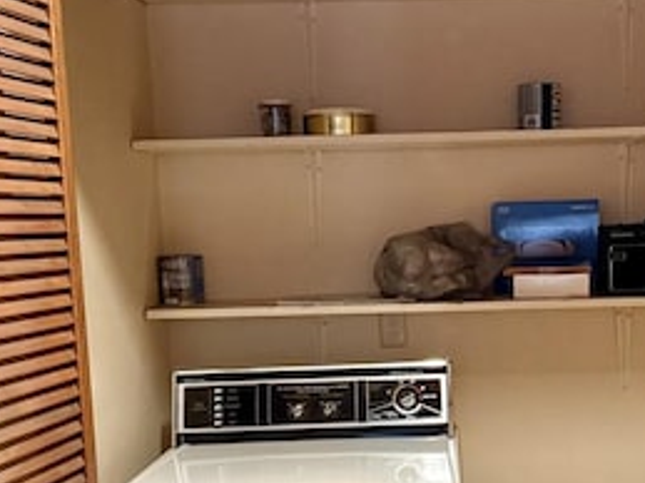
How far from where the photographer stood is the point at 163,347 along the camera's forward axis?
3.30 m

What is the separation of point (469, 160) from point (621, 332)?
0.67m

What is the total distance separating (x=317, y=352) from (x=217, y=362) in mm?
296

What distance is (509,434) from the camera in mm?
3244

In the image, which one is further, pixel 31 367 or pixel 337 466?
pixel 337 466

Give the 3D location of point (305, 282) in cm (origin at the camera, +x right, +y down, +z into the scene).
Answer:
(-5, 12, 331)

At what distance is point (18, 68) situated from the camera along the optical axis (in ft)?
6.18

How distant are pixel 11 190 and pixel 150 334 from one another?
1.40 metres

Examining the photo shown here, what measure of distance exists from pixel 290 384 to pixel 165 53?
1028 millimetres

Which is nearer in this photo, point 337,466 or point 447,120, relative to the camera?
point 337,466

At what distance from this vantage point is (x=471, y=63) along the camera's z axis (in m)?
3.26

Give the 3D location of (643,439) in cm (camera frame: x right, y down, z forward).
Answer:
(95, 59, 321)

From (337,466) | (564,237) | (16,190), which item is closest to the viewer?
(16,190)

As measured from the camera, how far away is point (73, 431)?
6.62 ft

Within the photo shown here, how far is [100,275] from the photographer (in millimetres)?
2765

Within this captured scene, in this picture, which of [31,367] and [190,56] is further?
[190,56]

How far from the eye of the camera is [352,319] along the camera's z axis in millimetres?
3280

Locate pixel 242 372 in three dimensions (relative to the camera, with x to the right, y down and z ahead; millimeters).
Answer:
(-216, 362, 3092)

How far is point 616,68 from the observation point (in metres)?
3.21

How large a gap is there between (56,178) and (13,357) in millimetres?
348

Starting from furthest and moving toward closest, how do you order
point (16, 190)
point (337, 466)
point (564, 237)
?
1. point (564, 237)
2. point (337, 466)
3. point (16, 190)

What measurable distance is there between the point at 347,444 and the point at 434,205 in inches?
30.2

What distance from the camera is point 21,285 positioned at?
6.01 feet
